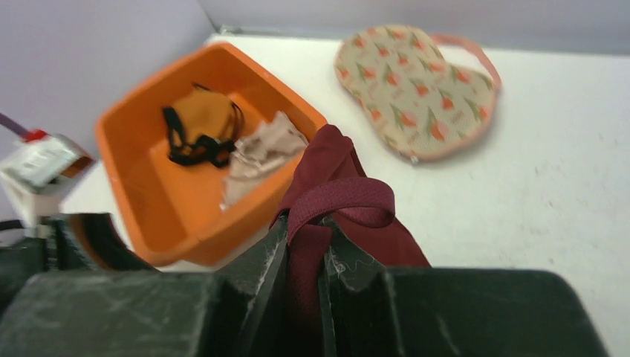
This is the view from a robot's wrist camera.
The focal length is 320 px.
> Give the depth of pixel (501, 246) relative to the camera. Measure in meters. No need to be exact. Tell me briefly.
0.37 m or so.
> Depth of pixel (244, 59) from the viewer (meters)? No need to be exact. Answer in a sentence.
I'd estimate 0.54 m.
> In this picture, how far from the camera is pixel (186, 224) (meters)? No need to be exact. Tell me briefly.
Roughly 0.51 m.
